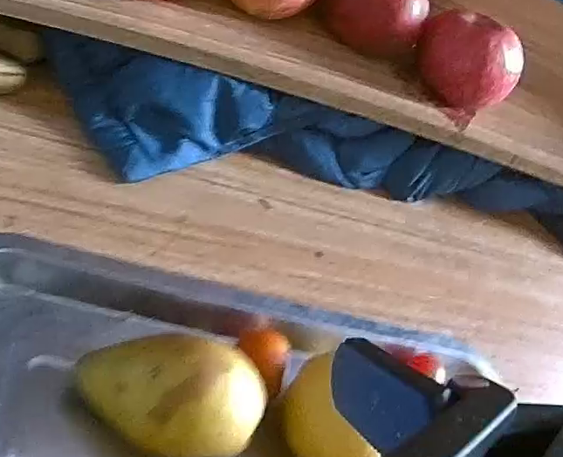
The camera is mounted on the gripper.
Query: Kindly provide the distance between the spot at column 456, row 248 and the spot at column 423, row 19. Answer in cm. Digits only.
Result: 15.3
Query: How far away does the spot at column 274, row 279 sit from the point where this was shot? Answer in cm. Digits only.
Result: 35.0
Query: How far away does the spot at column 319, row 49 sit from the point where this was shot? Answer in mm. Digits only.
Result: 385
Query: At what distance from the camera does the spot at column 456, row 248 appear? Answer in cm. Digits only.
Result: 43.4
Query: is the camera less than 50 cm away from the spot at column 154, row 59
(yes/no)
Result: yes
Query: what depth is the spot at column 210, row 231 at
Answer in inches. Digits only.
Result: 13.8
